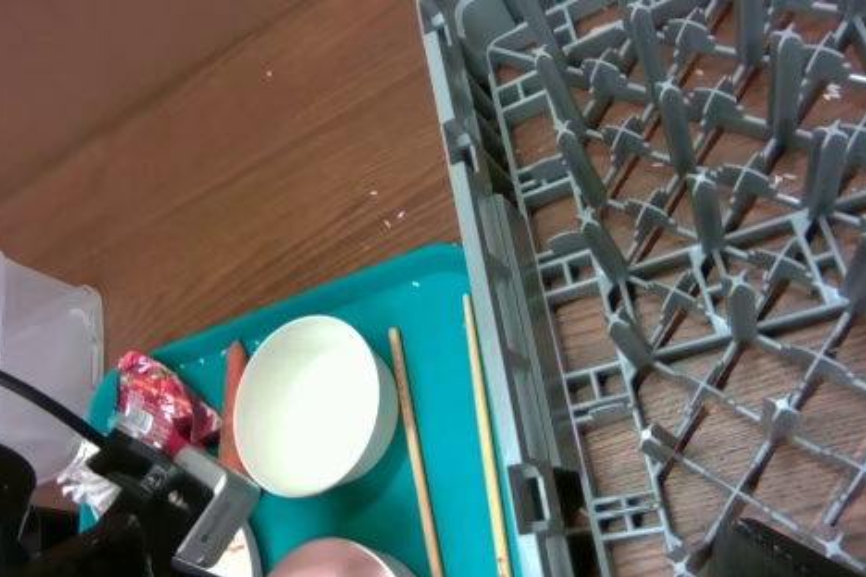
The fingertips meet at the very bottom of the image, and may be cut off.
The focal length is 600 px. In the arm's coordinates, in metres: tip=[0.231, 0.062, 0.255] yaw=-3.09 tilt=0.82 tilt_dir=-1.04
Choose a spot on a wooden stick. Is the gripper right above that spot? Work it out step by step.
Wooden stick: pixel (396, 344)
Going straight down, the gripper lands at: (650, 518)
Offset right in the picture ≈ -0.158 m
Offset up in the picture ≈ 0.113 m
Picture right, in the arm's axes = (cos(yaw), sin(yaw)) = (cos(-3.09), sin(-3.09)) = (-0.999, -0.052)
Picture up, in the arm's axes = (-sin(yaw), cos(yaw)) = (0.052, -0.999)
Move = offset right × picture right + offset up × picture up = -0.158 × (-0.999, -0.052) + 0.113 × (0.052, -0.999) = (0.164, -0.105) m
New position = tip + move = (0.231, 0.062) + (0.164, -0.105) = (0.395, -0.043) m
Distance to move = √(0.164² + (-0.105)²) = 0.195 m
Lined up (within 0.02 m)? 0.195 ≥ 0.02, so no
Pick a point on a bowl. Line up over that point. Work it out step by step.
Bowl: pixel (315, 400)
Going straight down, the gripper lands at: (650, 518)
Offset right in the picture ≈ -0.202 m
Offset up in the picture ≈ 0.072 m
Picture right, in the arm's axes = (cos(yaw), sin(yaw)) = (cos(-3.09), sin(-3.09)) = (-0.999, -0.052)
Picture up, in the arm's axes = (-sin(yaw), cos(yaw)) = (0.052, -0.999)
Move = offset right × picture right + offset up × picture up = -0.202 × (-0.999, -0.052) + 0.072 × (0.052, -0.999) = (0.206, -0.061) m
New position = tip + move = (0.231, 0.062) + (0.206, -0.061) = (0.437, 0.001) m
Distance to move = √(0.206² + (-0.061)²) = 0.215 m
Already lined up (within 0.02 m)? 0.215 ≥ 0.02, so no
